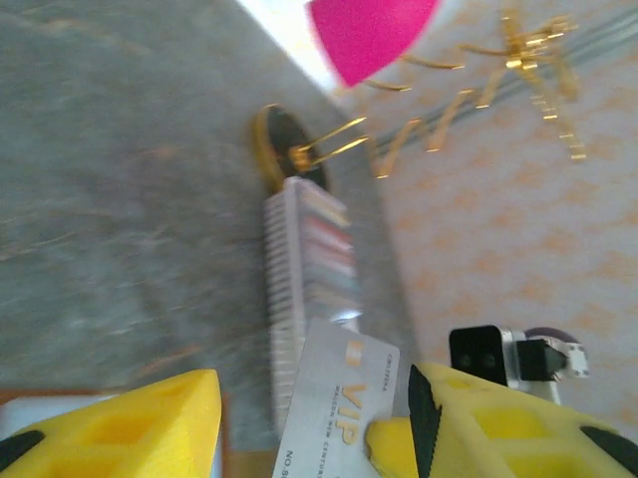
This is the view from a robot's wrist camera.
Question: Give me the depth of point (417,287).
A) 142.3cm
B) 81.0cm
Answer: B)

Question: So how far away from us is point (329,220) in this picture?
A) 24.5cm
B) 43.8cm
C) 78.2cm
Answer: B)

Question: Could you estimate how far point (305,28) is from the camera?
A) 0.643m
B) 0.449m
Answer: A)

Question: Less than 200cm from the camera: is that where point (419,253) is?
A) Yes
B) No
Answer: A)

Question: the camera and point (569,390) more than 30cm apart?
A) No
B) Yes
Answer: B)

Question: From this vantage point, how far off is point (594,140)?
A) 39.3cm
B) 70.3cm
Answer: B)

